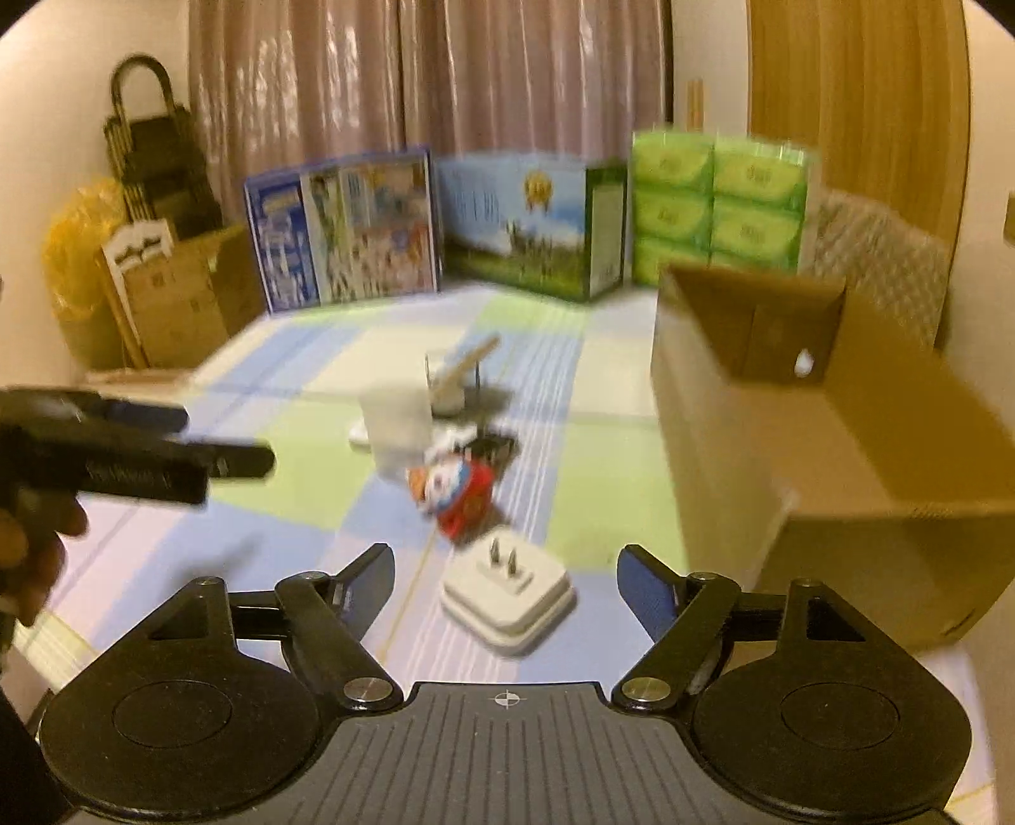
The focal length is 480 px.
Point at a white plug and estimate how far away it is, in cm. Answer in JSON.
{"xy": [505, 588], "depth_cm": 24.7}
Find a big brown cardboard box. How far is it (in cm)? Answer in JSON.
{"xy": [864, 474], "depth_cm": 33.5}
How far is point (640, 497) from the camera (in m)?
0.339
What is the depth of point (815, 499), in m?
0.320
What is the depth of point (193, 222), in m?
1.520
